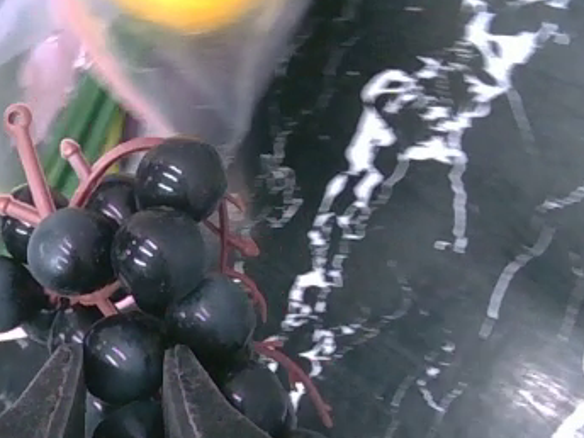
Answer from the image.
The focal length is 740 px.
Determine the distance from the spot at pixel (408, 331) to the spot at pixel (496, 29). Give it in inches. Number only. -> 5.5
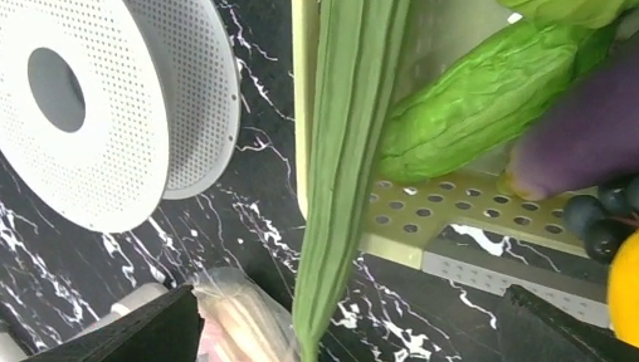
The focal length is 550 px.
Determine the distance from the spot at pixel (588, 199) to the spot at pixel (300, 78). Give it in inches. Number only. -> 5.2
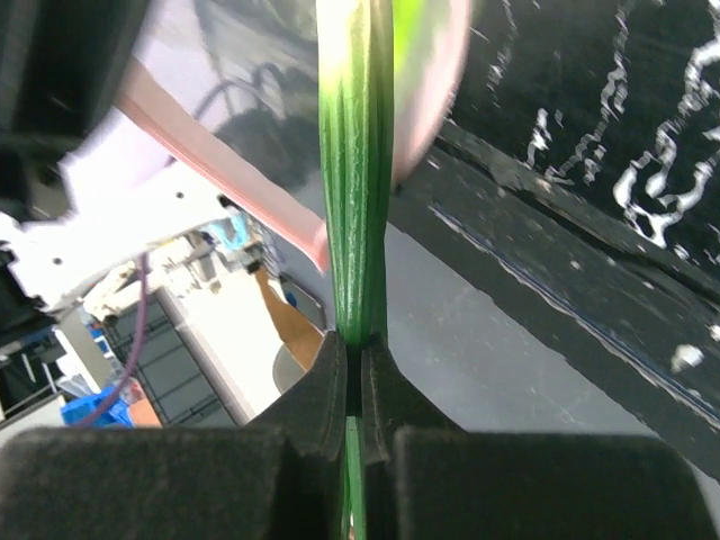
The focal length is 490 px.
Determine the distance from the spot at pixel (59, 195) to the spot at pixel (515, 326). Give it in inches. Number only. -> 15.3
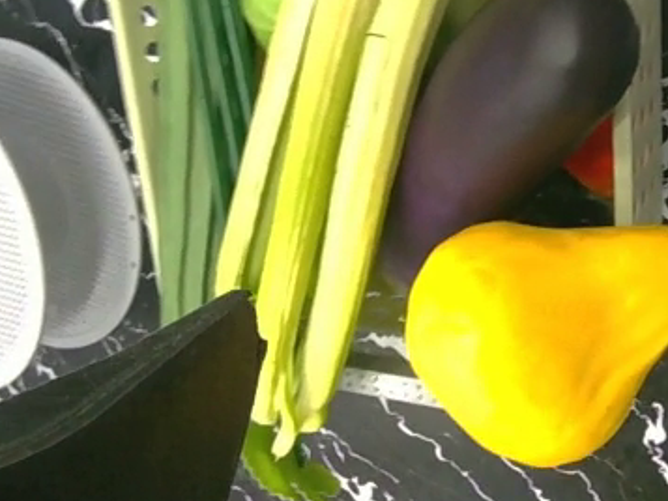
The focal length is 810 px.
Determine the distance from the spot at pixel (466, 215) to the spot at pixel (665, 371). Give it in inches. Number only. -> 5.5
